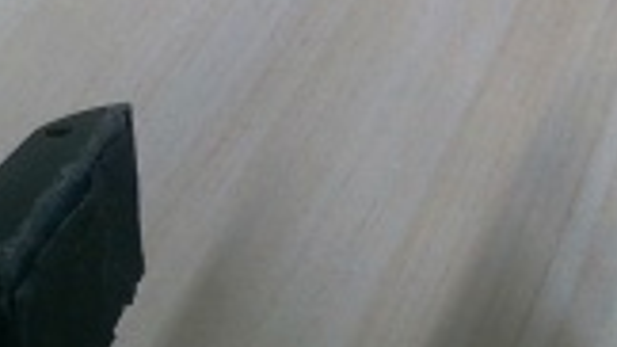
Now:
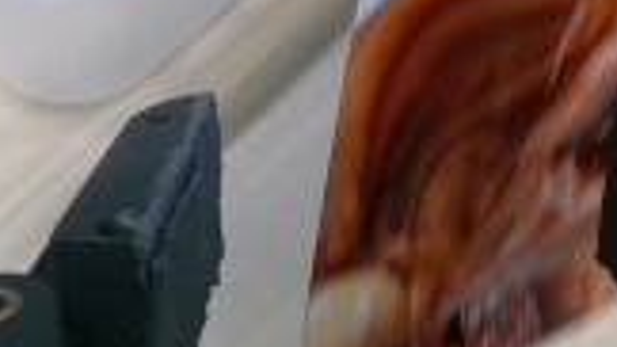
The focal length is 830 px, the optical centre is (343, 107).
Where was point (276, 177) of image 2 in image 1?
out of view
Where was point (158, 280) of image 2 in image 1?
on the gripper
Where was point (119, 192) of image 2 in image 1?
on the gripper
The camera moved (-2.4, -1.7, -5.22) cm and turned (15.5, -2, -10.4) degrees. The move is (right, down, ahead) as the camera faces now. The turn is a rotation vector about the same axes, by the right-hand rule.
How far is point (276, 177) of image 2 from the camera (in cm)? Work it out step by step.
In image 1: out of view, so can't triangulate
Depth by eye ≈ 20.2 cm
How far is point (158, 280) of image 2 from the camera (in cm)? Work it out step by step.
In image 1: it moves with the camera, so can't triangulate
Depth by eye ≈ 7.2 cm
